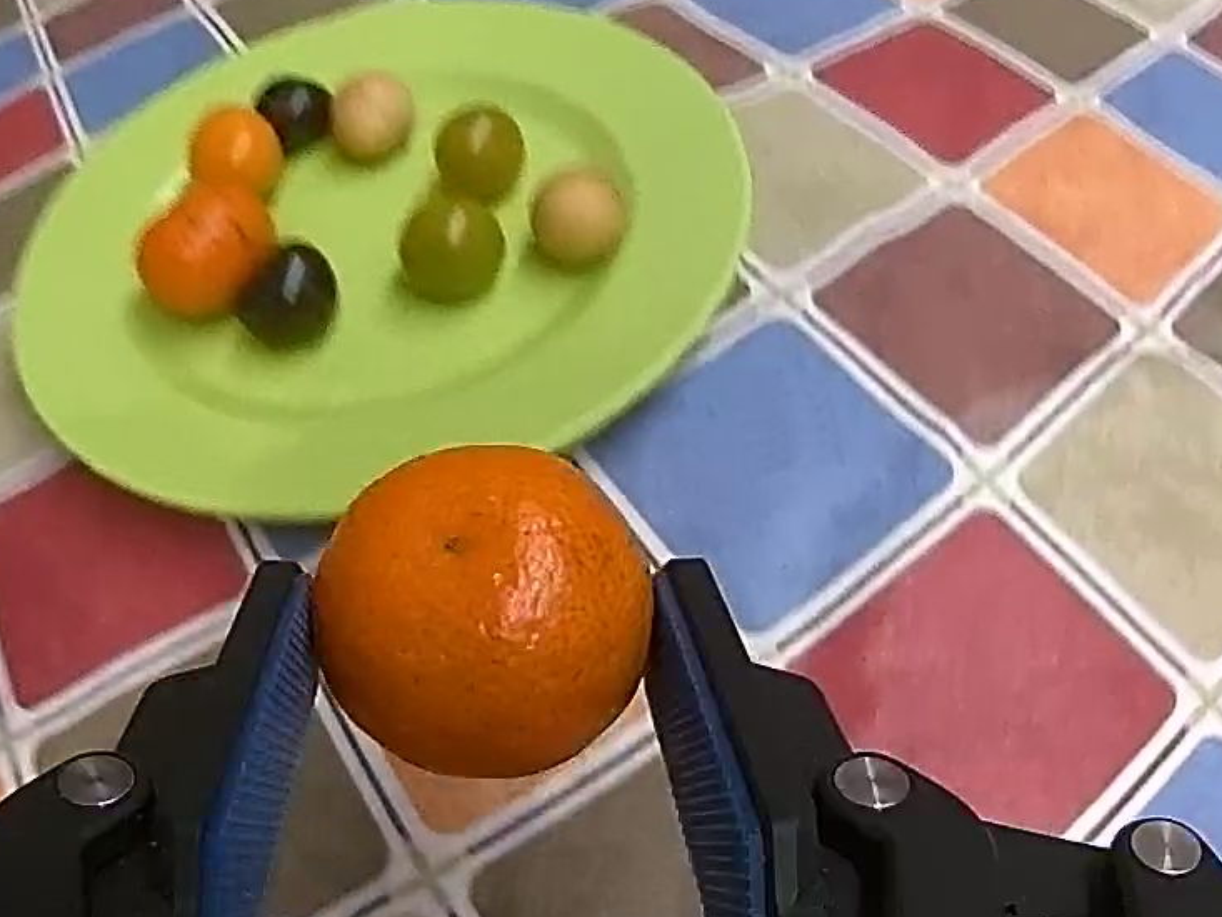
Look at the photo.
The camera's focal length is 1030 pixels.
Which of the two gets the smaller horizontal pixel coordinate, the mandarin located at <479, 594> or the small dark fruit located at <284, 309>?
the small dark fruit
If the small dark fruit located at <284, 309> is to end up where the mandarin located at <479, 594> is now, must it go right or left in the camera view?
right
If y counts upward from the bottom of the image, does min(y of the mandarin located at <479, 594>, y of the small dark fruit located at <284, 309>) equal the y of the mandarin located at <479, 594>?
yes
